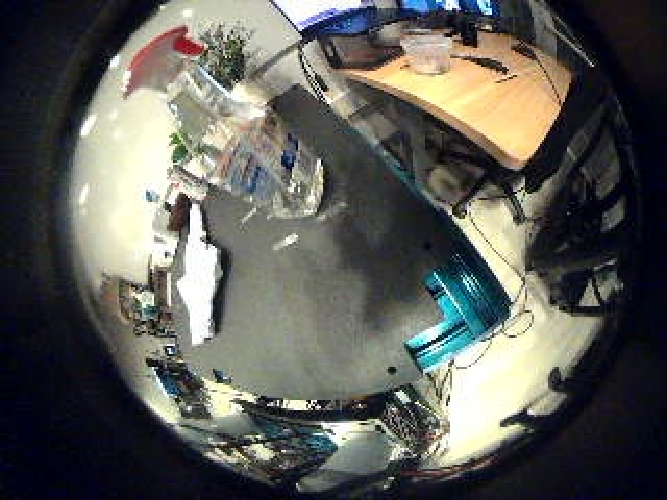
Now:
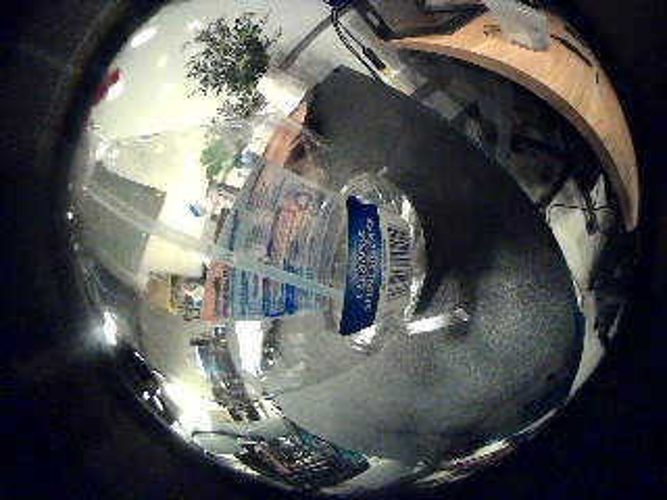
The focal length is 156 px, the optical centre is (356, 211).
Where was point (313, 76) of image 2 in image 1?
[275, 89]
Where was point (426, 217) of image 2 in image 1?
[326, 166]
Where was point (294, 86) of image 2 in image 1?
[260, 95]
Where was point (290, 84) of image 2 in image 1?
[257, 93]
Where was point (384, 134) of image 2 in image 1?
[313, 132]
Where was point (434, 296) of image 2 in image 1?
[328, 199]
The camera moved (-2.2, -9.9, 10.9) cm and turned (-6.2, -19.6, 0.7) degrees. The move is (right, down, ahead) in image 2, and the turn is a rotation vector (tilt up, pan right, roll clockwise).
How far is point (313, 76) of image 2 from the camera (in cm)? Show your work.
In image 1: (275, 89)
Lens distortion: too large to triangulate
Depth by eye ≈ 45.6 cm
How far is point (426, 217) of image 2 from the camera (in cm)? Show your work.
In image 1: (326, 166)
Lens distortion: small
Corrected for the turn = (326, 166) rotated by (6.2, 19.6, -0.7) degrees = (379, 147)
Parallax in y = 147 - 217 = -70 px
Pixels from centre = 147 - 211 = -64 px
Depth = (focal length · move down - pixels from centre · move ahead) / parallax = (156 · (-9.9) - (-64) · 10.9) / (-70) = (-1544.4 - (-697.6)) / (-70) = -846.8 / (-70) = 12.1 cm
